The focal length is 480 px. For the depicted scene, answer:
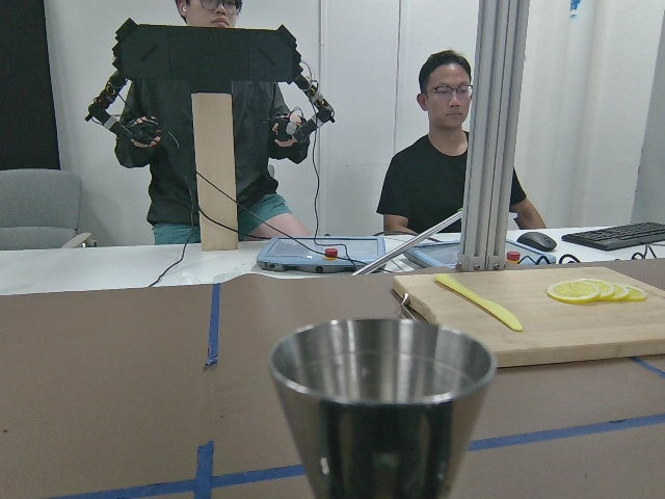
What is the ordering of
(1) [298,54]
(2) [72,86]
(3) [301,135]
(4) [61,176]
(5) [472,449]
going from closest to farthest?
1. (5) [472,449]
2. (1) [298,54]
3. (3) [301,135]
4. (4) [61,176]
5. (2) [72,86]

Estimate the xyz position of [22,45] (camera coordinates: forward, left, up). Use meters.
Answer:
(2.053, 1.330, 0.886)

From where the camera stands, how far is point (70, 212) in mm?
2091

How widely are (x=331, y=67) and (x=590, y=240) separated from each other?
164.7cm

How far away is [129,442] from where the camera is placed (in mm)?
341

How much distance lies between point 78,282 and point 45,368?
0.634 metres

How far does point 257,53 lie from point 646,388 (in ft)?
3.517

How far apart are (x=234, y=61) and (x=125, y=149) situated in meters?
0.545

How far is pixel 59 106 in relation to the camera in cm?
221.8

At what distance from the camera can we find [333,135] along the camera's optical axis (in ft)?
8.493

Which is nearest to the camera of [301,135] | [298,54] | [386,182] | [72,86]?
[298,54]

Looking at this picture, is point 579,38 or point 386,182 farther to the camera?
point 579,38

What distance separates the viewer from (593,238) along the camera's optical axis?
53.78 inches

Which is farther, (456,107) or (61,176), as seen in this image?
(61,176)

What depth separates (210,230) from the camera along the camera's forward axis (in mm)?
1262

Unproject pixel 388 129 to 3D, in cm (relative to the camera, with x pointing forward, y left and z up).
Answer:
(264.8, -30.1, 67.3)

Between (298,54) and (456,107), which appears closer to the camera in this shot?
(298,54)

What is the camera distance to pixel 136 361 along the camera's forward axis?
1.501ft

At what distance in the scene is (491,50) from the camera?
65.3 cm

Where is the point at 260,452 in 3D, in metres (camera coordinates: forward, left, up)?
(0.331, 0.050, -0.137)

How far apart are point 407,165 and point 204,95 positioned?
2.798ft

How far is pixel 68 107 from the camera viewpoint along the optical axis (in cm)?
222.7

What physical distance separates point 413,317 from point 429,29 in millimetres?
2409
